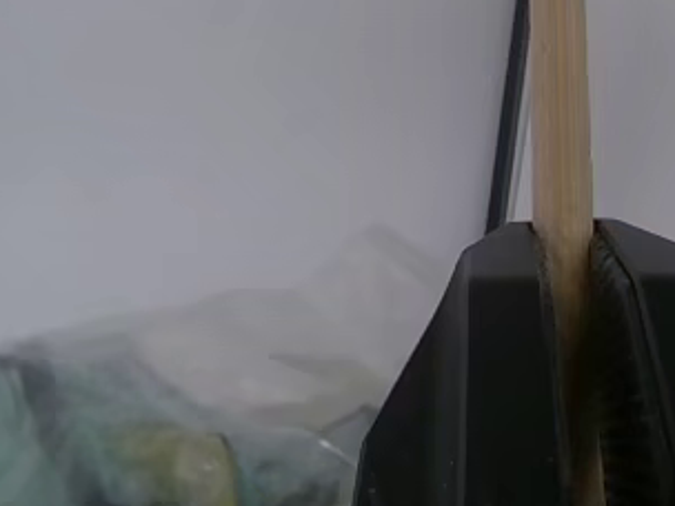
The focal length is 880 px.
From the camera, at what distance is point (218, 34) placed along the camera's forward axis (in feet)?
2.539

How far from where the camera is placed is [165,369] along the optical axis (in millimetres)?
545

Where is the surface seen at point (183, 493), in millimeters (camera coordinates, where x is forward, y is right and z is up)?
(439, -71, -113)

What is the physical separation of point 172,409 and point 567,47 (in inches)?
17.09

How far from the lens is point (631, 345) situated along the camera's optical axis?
69 millimetres

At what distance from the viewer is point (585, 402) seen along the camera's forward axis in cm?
8.5

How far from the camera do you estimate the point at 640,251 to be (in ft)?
0.260

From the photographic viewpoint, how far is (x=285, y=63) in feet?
2.637

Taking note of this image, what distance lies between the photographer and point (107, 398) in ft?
1.652

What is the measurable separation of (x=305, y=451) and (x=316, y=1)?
0.459 m

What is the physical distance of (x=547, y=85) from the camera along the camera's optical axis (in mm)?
95

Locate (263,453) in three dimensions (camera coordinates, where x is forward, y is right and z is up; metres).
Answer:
(0.469, -0.036, -0.102)

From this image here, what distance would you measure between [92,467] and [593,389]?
0.407 metres

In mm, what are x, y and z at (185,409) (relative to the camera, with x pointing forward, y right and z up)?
(502, -80, -84)

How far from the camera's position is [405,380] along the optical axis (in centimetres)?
7.4
